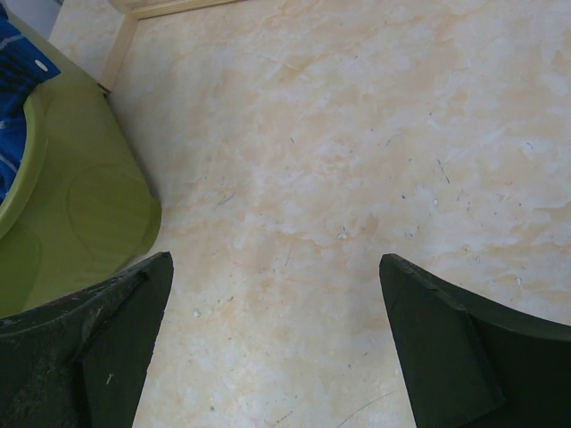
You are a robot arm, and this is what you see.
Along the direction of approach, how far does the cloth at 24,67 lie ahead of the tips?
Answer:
I'd say 231 mm.
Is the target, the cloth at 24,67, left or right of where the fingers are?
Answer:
For the cloth at 24,67, it's left.
